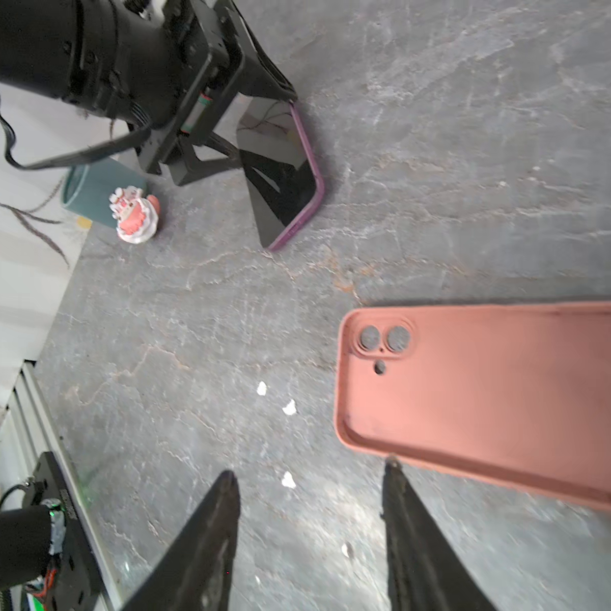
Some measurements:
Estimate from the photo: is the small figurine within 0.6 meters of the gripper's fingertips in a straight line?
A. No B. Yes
B.
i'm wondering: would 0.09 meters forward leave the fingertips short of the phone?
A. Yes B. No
A.
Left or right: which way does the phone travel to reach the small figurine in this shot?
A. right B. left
B.
